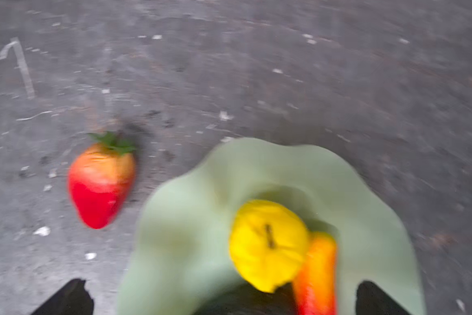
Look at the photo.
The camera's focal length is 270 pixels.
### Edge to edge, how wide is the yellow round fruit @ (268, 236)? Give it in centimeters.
5.7 centimeters

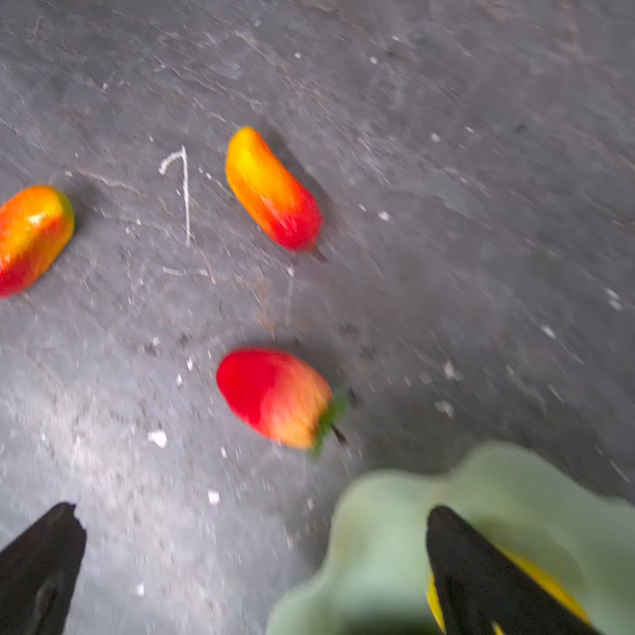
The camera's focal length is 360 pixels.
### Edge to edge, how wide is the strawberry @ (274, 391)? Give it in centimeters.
4.4 centimeters

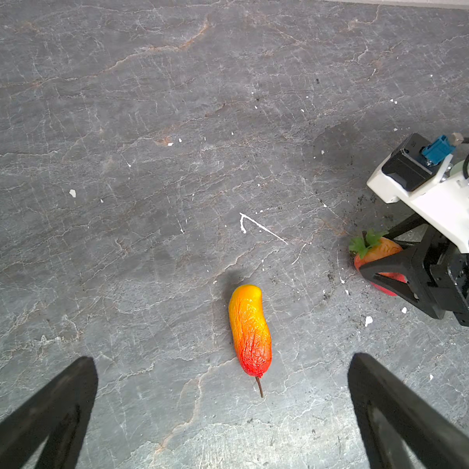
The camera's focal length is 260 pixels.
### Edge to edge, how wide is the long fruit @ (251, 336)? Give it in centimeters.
3.7 centimeters

